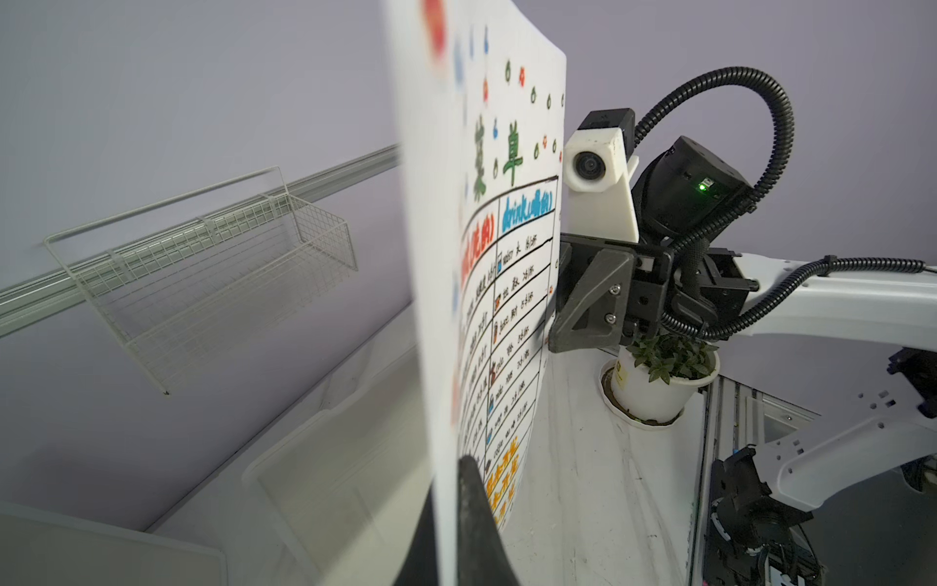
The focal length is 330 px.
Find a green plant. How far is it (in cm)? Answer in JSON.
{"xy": [671, 355], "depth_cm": 55.9}
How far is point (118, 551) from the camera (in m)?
0.36
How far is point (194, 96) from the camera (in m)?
0.41
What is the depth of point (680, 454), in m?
0.61
